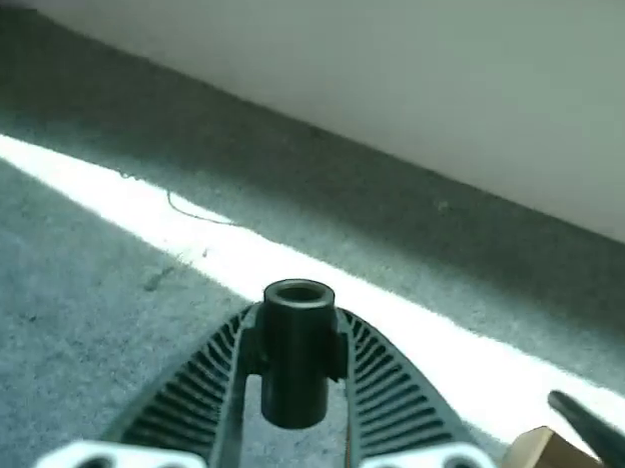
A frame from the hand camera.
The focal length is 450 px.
Looking at this photo, what's the depth of the spot at pixel (x=58, y=147)? -> 47.6 cm
Tell me the distance from the viewpoint to the spot at pixel (x=517, y=24). -> 31.0 cm
The spot at pixel (x=613, y=317) — depth? -> 37.4 cm
Which sits further from the lens, the spot at pixel (x=213, y=440) or the spot at pixel (x=77, y=172)? -> The spot at pixel (x=77, y=172)
